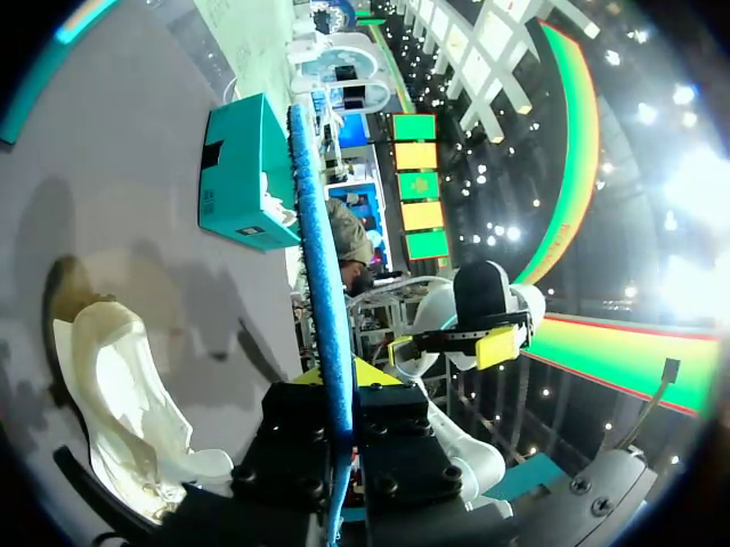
the point at (543, 277) depth: 4.23 metres
range to the point at (475, 384): 6.32 metres
the point at (483, 386) range from camera: 6.02 metres
